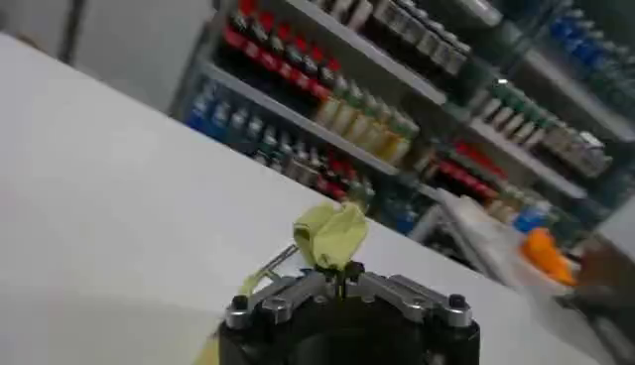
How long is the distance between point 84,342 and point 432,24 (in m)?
1.369

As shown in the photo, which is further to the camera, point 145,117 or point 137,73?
point 137,73

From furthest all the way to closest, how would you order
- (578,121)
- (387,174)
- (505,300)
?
(578,121) > (387,174) > (505,300)

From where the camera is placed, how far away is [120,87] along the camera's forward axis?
1712 mm

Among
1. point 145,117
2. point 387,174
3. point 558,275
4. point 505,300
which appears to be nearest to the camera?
point 145,117

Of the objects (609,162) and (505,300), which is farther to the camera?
(609,162)

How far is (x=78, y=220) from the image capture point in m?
0.308

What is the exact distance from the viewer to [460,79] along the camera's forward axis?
4.331ft

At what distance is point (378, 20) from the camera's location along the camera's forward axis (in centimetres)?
119.9

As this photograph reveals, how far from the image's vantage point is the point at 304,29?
143.6cm

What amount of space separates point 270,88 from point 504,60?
2.818ft

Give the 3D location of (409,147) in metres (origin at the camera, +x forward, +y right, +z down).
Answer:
(1.431, 0.397, -0.173)

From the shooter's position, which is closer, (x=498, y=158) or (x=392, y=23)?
(x=392, y=23)

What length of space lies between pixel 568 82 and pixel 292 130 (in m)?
1.240

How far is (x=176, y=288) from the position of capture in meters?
0.307

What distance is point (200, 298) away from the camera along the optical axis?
31.3 centimetres

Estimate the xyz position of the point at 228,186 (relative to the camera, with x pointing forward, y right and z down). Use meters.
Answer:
(0.492, -0.135, 0.000)

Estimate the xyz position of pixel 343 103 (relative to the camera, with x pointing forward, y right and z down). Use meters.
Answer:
(1.315, 0.102, -0.334)

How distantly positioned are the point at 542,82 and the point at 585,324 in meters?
1.086

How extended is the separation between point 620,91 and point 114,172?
1.976 meters

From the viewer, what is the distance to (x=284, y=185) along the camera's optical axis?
0.592 m

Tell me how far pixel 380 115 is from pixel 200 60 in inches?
28.03

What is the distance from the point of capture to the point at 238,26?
1.141 meters
